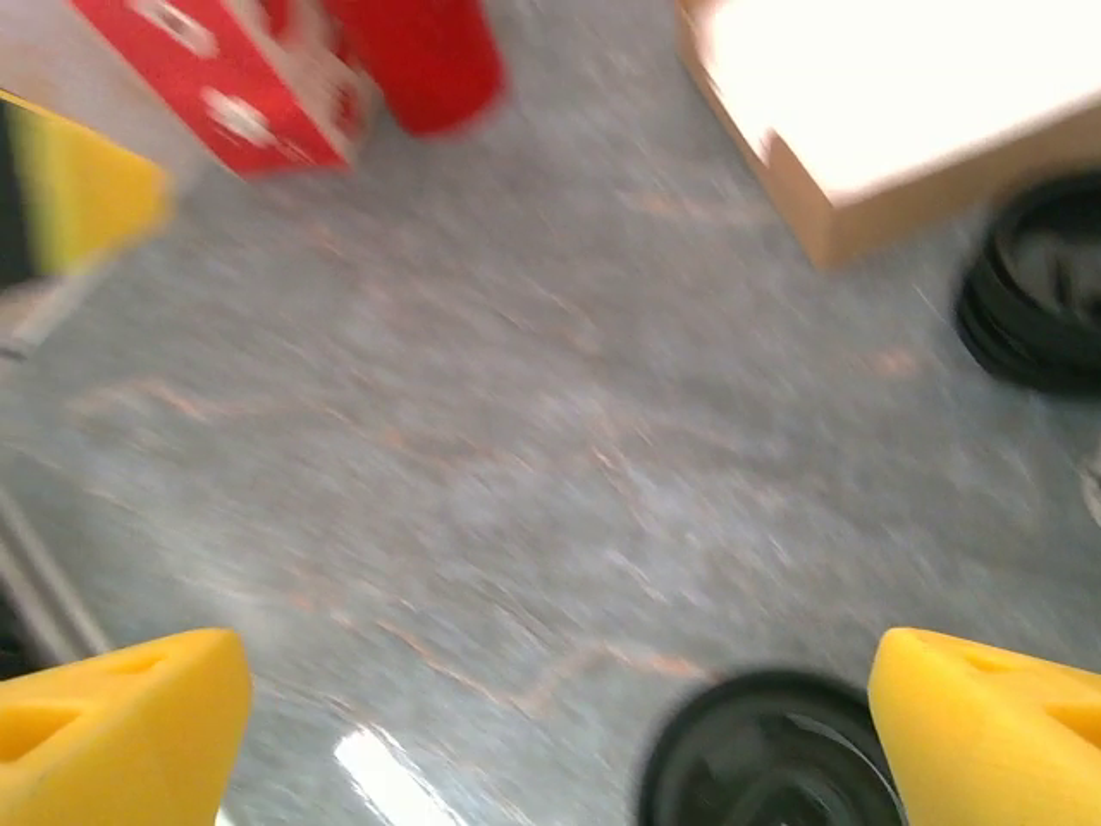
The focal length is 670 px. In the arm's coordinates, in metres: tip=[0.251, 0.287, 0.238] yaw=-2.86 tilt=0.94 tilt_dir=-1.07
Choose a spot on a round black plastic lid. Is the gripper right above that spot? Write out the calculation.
Round black plastic lid: pixel (775, 747)
Spot straight below the gripper: (679, 701)
Offset right in the picture: about 0.026 m
Offset up in the picture: about -0.013 m
Picture right, in the arm's axes = (cos(yaw), sin(yaw)) = (cos(-2.86), sin(-2.86)) = (-0.961, -0.278)
Picture up, in the arm's axes = (-sin(yaw), cos(yaw)) = (0.278, -0.961)
Move = offset right * picture right + offset up * picture up = 0.026 * (-0.961, -0.278) + (-0.013) * (0.278, -0.961) = (-0.029, 0.005) m
Goal = tip + move = (0.251, 0.287) + (-0.029, 0.005) = (0.222, 0.292) m
Length of the move = sqrt((-0.029)^2 + 0.005^2) = 0.029 m
Lined up (within 0.02 m)? 0.029 >= 0.02, so no
